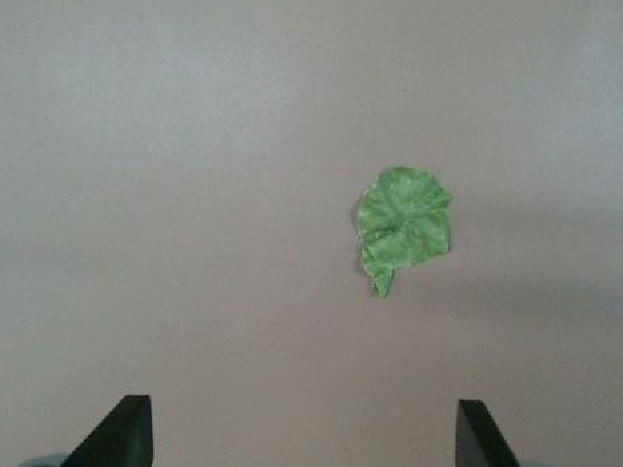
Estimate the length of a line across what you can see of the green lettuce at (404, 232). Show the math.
Physical size ~ 9.9 cm
Edges: (357, 231), (448, 233)
Size in the image = sqrt((448 - 357)**2 + (233 - 231)**2) = 91 px
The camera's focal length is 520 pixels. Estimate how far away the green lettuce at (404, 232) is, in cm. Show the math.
Distance = focal length * physical size / size in the image = 520 * 9.9 / 91 = 56.6 cm
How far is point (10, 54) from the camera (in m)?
0.566
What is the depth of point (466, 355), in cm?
59.7
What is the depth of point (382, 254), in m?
0.567
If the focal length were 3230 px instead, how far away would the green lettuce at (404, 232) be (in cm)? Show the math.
Distance = focal length * physical size / size in the image = 3230 * 9.9 / 91 = 351.4 cm
